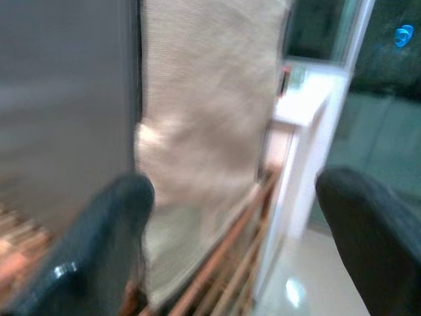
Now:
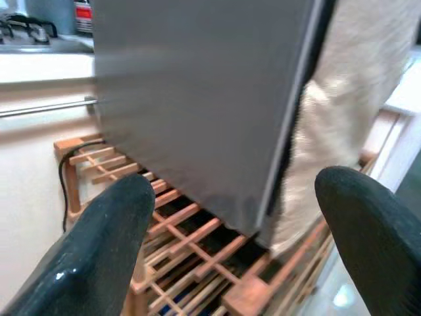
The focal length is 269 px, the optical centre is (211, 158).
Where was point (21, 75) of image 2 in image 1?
out of view
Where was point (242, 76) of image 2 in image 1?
[103, 129]
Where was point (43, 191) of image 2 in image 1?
out of view
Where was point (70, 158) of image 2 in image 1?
out of view
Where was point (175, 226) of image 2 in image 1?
hidden
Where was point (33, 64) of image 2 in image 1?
out of view
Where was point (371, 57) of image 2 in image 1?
[225, 95]
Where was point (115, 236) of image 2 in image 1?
on the gripper
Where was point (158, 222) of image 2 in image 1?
hidden
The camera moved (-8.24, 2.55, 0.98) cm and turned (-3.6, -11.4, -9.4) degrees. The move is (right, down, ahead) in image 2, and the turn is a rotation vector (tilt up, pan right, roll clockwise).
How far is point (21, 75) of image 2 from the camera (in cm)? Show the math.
Same point in image 1: out of view, so can't triangulate
Depth ≈ 46.5 cm
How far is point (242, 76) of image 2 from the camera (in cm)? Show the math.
Same point in image 1: (103, 129)
Lens distortion: small
Corrected for the turn = (103, 129) rotated by (3.6, 11.4, 9.4) degrees = (167, 102)
Parallax in x = 167 - 242 = -75 px
Pixels from centre = 167 - 211 = -44 px
Depth = (focal length * move right - pixels from centre * move ahead) / parallax = (269 * (-8.24) - (-44) * 0.98) / (-75) = (-2216.56 - (-43.12)) / (-75) = -2173.44 / (-75) = 29.0 cm
